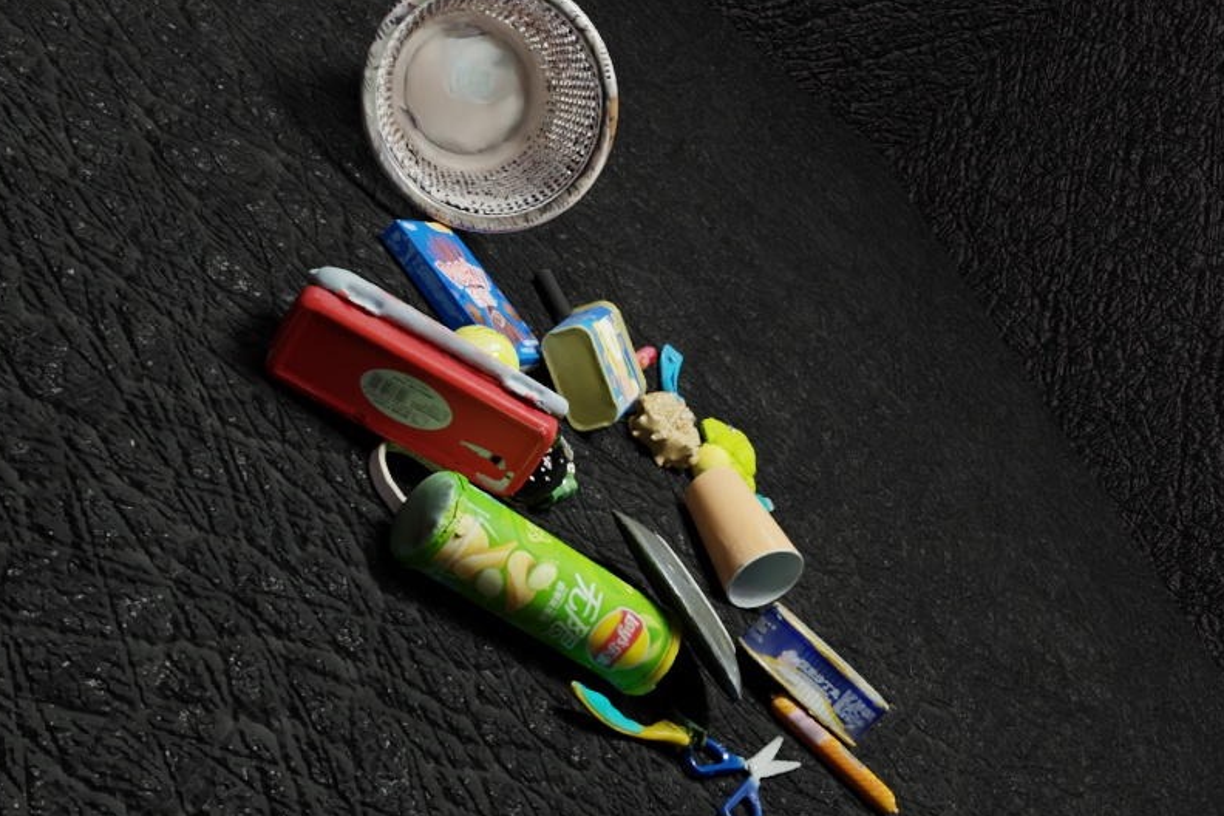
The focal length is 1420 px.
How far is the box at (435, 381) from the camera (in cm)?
101.3
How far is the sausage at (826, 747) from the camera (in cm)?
124.1
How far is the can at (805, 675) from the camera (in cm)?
125.3
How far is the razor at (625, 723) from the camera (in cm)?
101.7
